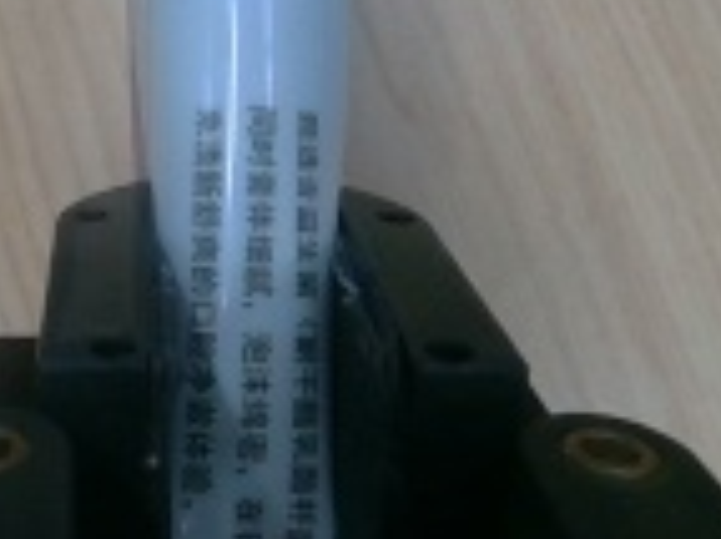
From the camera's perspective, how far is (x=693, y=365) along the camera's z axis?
0.225 metres

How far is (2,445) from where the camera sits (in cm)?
7.2

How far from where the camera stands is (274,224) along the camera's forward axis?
0.307 feet

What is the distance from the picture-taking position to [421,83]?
213 mm

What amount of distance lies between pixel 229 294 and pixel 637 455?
34 mm

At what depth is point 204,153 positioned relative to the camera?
0.092m

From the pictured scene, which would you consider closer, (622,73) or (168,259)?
(168,259)

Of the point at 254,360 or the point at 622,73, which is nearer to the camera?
the point at 254,360

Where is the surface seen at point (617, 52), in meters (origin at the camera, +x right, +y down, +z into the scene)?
(0.048, -0.042, 0.227)

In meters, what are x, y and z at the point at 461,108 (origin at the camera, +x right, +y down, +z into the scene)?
(0.018, -0.031, 0.215)

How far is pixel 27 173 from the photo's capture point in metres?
0.186

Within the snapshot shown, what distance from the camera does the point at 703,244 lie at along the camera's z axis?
0.750 ft

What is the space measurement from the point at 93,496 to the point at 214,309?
2.1 centimetres

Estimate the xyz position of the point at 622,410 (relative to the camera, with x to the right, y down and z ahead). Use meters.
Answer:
(0.047, 0.026, 0.219)

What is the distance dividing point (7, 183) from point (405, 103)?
0.076 metres

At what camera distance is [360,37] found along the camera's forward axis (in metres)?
0.209

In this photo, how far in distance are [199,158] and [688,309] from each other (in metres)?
0.153

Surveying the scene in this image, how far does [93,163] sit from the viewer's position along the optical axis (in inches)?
7.48

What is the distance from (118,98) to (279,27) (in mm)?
107

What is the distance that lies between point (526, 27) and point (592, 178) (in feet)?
0.104
